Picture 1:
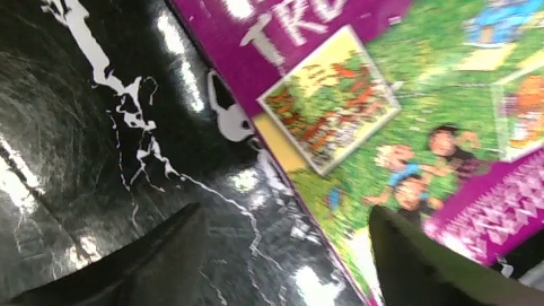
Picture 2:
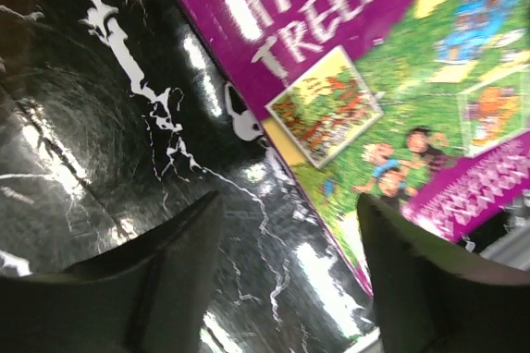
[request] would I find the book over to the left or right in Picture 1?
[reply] right
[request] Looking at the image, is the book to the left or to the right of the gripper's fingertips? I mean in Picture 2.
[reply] right
